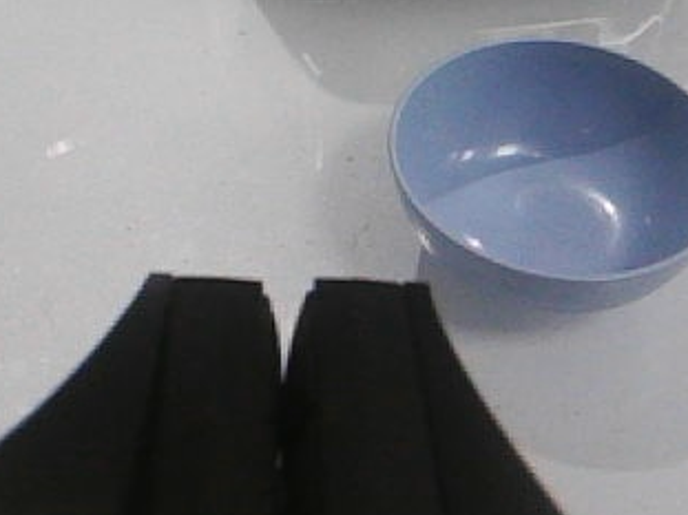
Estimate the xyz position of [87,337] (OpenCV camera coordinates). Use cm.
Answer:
(-10.6, 3.3, 45.2)

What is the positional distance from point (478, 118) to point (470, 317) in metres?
0.092

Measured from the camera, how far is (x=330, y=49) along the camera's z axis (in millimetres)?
564

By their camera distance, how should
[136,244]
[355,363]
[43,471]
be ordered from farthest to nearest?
[136,244], [355,363], [43,471]

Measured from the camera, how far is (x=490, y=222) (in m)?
0.484

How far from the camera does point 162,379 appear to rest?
97 mm

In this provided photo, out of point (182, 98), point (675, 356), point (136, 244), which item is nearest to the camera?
point (675, 356)

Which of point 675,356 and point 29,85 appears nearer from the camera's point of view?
point 675,356

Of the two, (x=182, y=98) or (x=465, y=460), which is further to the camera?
(x=182, y=98)

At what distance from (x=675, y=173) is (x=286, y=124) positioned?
0.182 metres

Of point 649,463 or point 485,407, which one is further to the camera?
point 649,463

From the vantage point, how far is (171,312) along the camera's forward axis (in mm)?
108

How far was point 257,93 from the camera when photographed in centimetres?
54.3

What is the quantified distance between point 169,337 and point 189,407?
0.45 inches

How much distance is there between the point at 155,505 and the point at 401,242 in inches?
15.91

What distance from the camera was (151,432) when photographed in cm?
9.0

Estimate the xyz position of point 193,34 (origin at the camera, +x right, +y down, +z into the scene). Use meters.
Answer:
(-0.081, -0.120, 0.572)

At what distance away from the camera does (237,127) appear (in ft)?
1.733

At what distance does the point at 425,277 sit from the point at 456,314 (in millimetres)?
22

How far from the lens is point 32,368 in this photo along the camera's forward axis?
44.3 centimetres

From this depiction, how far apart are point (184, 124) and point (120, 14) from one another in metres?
0.097

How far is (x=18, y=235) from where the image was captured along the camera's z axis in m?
0.485

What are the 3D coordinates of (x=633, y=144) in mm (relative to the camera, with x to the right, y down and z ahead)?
(128, -50, 486)
